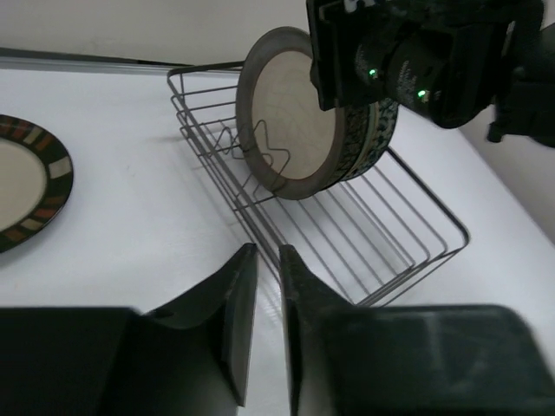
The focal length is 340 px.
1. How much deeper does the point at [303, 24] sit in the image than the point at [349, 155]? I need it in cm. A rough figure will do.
27 cm
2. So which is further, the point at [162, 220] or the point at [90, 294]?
the point at [162, 220]
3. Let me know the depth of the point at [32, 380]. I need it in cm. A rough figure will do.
3 cm
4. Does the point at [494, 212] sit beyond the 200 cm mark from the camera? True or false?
false
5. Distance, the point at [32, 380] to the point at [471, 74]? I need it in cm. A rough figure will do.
23 cm
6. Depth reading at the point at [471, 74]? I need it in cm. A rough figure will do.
20 cm
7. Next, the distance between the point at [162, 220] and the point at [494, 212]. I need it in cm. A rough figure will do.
63 cm
